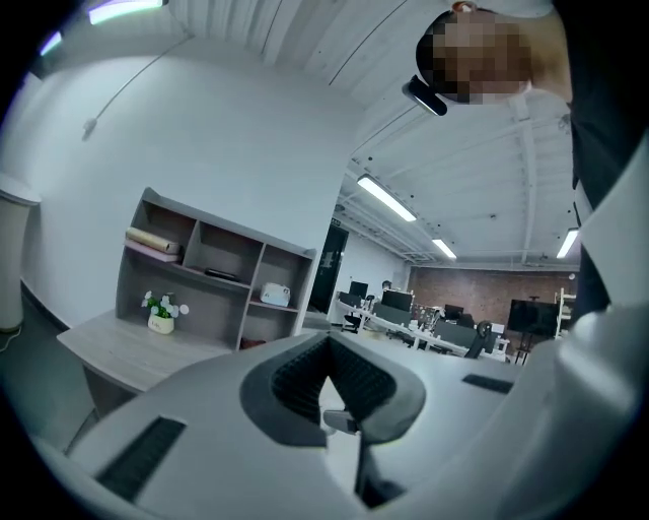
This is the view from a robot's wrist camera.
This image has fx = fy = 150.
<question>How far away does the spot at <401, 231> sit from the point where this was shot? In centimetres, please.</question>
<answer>About 344.5 centimetres.</answer>
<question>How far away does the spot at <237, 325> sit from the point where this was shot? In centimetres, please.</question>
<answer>About 66.1 centimetres.</answer>
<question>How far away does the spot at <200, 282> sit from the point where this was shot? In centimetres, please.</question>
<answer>About 58.5 centimetres.</answer>
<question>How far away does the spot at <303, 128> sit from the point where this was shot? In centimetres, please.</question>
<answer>About 79.7 centimetres.</answer>
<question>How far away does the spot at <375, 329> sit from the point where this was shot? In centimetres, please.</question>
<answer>About 268.5 centimetres.</answer>
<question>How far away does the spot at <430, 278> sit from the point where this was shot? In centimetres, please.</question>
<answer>About 422.5 centimetres.</answer>
